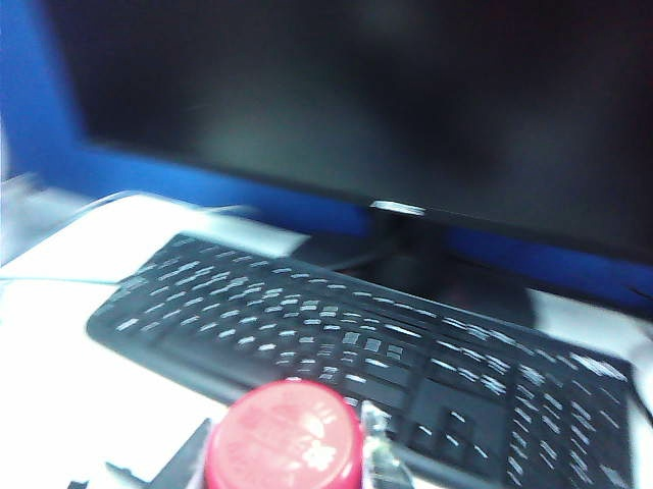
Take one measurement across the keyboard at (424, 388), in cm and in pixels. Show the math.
Actual span ≈ 43.1 cm
Opposite edges: (110, 296), (629, 449)
Span in the image = √((629 - 110)² + (449 - 296)²) = 541 px
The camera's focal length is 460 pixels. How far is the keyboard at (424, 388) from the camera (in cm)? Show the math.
Depth = focal length · actual span / span in the image = 460 · 43.1 / 541 = 36.6 cm
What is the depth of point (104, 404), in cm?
36.1
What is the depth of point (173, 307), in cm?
41.6
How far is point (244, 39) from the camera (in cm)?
32.3
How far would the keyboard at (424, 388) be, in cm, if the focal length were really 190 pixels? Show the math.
Depth = focal length · actual span / span in the image = 190 · 43.1 / 541 = 15.1 cm
